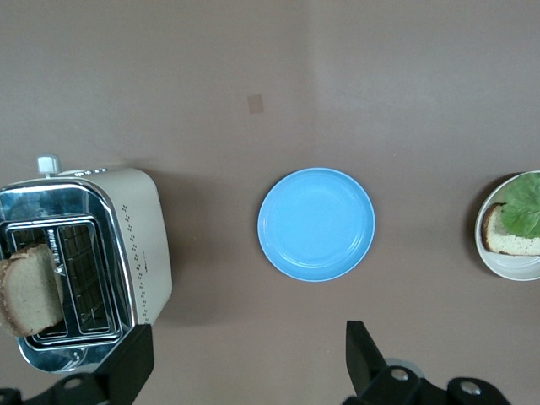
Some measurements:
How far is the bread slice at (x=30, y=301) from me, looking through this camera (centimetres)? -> 37 centimetres from the camera.
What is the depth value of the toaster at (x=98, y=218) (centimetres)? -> Depth: 38 centimetres.
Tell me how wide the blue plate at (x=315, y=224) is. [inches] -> Maybe 8 inches.
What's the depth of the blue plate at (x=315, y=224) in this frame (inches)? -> About 22 inches.
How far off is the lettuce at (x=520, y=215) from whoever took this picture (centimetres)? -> Somewhere near 55 centimetres.
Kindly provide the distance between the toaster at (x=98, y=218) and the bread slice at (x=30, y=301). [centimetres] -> That's roughly 12 centimetres.
